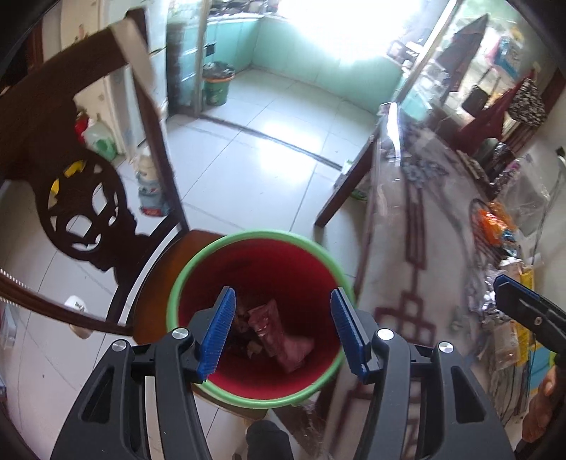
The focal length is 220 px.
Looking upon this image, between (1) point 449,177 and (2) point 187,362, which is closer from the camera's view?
(2) point 187,362

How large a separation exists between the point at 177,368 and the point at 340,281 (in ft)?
0.864

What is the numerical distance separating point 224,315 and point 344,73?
269.4cm

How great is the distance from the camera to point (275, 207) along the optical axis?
116.3cm

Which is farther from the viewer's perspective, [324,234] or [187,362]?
[324,234]

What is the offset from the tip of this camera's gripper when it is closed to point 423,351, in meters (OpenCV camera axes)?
(0.058, 0.012, -0.063)

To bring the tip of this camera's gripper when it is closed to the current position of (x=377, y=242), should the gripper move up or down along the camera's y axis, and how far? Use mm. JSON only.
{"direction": "up", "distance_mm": 29}

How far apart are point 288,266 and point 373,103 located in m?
2.592

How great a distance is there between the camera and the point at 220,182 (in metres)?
1.158

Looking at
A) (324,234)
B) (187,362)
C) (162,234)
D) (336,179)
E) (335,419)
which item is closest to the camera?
(187,362)

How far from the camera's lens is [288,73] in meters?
2.067

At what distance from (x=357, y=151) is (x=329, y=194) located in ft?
2.095

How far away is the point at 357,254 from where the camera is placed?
1.144 m

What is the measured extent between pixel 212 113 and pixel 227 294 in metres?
1.767

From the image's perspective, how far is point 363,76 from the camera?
1.818 meters

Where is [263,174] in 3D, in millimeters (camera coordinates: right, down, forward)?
(-119, -382, 1256)

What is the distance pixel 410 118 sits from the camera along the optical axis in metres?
0.539

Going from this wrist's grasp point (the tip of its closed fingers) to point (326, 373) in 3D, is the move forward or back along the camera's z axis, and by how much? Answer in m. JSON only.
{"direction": "forward", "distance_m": 0.105}

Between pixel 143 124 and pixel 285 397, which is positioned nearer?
pixel 285 397

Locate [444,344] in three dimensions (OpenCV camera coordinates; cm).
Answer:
(6.4, 4.2, 6.1)

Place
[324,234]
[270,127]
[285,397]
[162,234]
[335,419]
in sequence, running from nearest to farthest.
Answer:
1. [335,419]
2. [285,397]
3. [162,234]
4. [324,234]
5. [270,127]

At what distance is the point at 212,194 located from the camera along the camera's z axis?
3.635 feet

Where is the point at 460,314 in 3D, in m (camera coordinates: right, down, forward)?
(0.279, 0.120, 0.241)

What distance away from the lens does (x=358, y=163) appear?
0.781 m

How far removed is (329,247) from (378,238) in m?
0.843

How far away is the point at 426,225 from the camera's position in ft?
0.993

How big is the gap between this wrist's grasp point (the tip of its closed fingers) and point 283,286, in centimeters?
27.1
